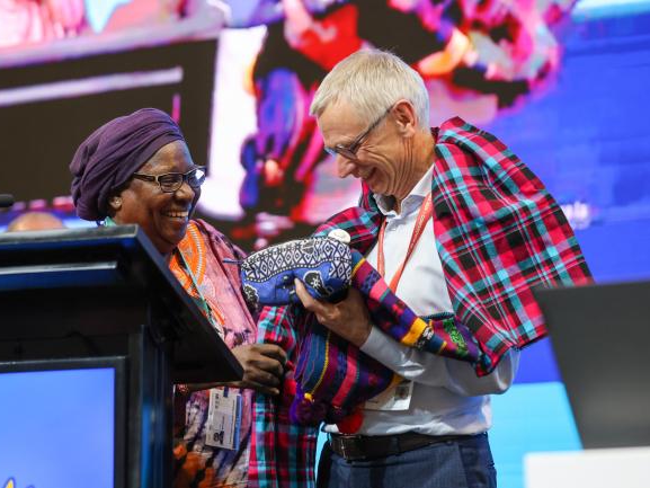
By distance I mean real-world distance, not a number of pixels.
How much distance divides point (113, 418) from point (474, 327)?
1.17 metres

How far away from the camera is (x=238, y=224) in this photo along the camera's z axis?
23.1 feet

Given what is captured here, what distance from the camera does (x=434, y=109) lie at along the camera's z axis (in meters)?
6.73

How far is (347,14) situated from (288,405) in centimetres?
255

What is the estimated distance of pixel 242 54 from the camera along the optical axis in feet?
24.0

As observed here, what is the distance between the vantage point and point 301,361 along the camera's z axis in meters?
4.34

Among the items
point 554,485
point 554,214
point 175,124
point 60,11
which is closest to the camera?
point 554,485

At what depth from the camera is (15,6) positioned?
798 cm

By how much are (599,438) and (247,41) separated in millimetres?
4970

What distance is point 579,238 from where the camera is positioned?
6.23 m

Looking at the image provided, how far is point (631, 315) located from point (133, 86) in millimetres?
5414

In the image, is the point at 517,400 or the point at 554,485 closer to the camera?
the point at 554,485

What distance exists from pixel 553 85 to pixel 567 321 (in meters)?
4.20

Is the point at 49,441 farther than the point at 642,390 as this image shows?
Yes

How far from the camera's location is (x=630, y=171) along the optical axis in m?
6.22

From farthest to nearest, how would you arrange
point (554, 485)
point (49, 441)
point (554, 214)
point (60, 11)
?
point (60, 11), point (554, 214), point (49, 441), point (554, 485)

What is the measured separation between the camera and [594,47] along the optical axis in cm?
647

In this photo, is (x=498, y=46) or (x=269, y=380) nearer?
(x=269, y=380)

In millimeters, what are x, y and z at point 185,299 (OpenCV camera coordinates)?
(-213, 84, 3291)

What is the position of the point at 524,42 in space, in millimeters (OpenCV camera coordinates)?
(610, -617, 6599)

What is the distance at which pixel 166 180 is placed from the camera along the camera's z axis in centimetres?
503

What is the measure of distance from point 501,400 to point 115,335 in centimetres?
306

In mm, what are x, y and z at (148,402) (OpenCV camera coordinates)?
(-262, 236, 3199)
